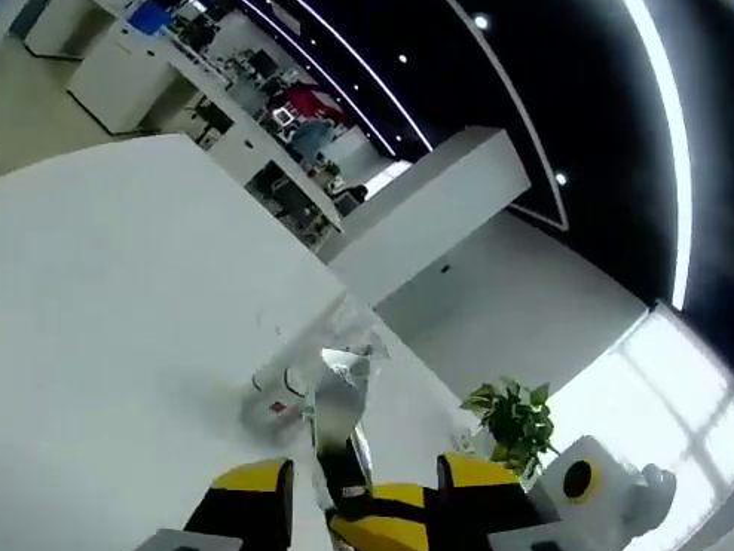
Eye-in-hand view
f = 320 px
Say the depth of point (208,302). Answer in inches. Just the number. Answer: 15.4
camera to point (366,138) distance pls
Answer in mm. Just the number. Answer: 4869
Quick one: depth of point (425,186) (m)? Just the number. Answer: 2.591
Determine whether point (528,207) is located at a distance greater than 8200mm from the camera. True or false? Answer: false
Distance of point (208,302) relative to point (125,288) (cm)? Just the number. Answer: 13.6
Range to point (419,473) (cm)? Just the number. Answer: 55.8
